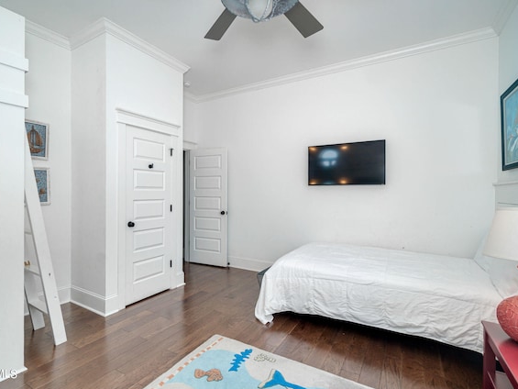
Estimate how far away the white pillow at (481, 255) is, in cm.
257.6
